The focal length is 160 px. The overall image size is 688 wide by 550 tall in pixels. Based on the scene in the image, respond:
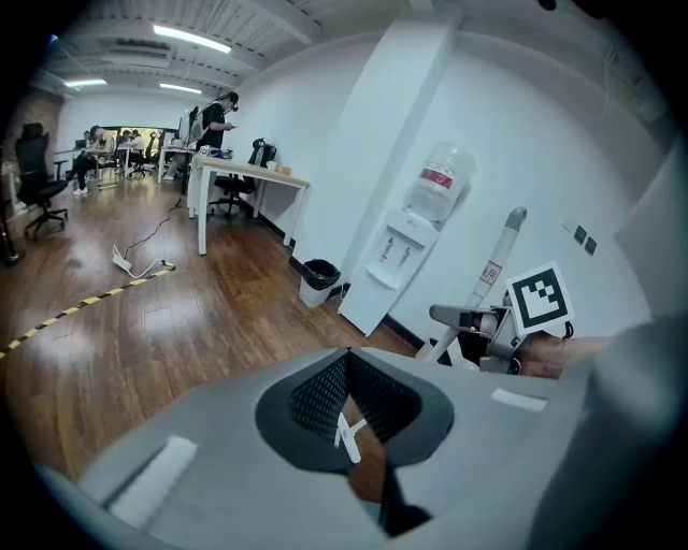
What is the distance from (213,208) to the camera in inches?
72.15

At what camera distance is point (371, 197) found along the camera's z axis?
960 mm

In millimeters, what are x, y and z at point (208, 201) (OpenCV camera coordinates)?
(-1899, -950, 1765)

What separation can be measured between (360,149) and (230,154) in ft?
4.842

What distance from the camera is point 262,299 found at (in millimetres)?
1033

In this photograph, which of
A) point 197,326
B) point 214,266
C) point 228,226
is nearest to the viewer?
point 197,326

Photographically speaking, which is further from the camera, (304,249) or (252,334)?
(304,249)

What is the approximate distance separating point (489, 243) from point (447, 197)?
16.73 inches

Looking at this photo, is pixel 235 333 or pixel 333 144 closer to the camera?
pixel 235 333

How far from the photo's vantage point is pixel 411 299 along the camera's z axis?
1.169 metres

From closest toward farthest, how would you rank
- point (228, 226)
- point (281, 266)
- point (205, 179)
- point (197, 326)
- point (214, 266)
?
1. point (197, 326)
2. point (205, 179)
3. point (214, 266)
4. point (281, 266)
5. point (228, 226)

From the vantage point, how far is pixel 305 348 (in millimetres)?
861

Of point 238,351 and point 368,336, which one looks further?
point 368,336

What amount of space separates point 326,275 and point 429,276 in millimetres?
750

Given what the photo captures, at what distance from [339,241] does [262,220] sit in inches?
61.79

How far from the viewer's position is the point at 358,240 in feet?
3.793

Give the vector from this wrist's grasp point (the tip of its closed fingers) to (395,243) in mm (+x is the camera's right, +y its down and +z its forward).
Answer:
(276, -202, 775)

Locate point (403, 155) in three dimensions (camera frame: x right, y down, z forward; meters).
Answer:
(0.402, -0.781, 0.937)

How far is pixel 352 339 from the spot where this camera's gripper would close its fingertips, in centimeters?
102.8

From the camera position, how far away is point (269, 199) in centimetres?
198.9

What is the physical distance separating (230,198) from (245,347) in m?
2.327

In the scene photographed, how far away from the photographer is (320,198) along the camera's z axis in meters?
1.183

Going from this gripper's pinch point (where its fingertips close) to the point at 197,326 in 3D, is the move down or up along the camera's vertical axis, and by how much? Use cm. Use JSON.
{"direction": "down", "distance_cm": 24.8}

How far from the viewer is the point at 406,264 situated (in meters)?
0.885

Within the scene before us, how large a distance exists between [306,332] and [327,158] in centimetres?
124.7

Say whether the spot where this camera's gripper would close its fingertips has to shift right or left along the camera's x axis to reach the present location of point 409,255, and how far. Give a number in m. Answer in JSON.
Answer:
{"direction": "right", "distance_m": 0.347}

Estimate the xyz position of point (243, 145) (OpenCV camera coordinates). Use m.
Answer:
(-1.843, -2.267, 2.242)
